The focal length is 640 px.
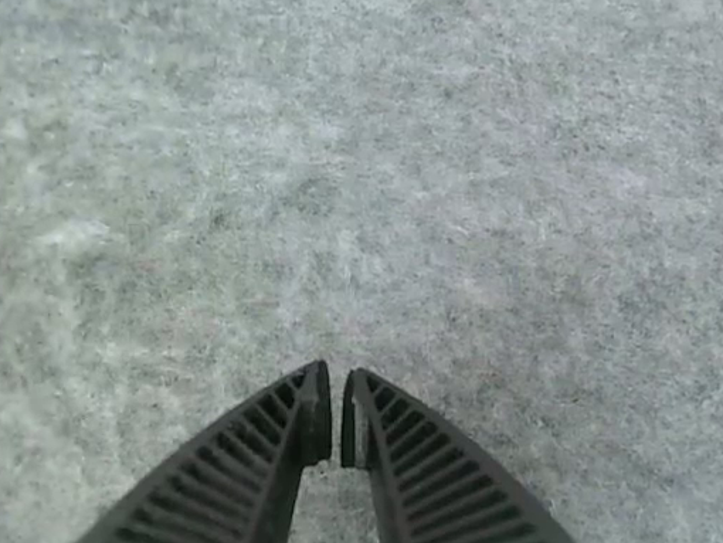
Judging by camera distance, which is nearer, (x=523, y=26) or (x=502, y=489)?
(x=502, y=489)

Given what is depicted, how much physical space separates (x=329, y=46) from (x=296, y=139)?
1.65 inches

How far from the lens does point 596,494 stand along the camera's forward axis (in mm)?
173

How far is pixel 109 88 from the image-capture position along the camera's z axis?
0.21 metres

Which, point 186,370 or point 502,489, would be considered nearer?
point 502,489

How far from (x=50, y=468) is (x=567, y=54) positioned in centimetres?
21.4

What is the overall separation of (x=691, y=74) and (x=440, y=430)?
199 millimetres

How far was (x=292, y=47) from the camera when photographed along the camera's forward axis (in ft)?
0.73

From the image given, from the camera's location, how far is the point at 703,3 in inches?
10.14

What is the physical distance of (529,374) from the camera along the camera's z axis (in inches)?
7.27

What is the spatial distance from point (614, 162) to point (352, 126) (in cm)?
9.0

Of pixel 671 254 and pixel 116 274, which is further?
pixel 671 254

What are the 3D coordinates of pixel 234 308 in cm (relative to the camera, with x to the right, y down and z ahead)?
(-3.6, 1.0, 18.1)

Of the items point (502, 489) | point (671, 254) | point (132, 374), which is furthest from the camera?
point (671, 254)

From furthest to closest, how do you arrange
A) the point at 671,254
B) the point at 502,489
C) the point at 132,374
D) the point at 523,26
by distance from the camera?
the point at 523,26 → the point at 671,254 → the point at 132,374 → the point at 502,489

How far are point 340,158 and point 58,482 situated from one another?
12.1cm

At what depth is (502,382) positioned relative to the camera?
7.20 inches

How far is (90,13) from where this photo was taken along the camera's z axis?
217 mm

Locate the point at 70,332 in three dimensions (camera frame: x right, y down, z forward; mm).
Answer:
(-78, 16, 173)

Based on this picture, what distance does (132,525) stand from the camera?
86 mm

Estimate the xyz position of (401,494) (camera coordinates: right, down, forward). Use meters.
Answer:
(0.006, 0.032, 0.094)

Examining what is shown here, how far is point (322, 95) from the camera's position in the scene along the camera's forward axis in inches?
8.49

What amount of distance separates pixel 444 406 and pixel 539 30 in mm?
148
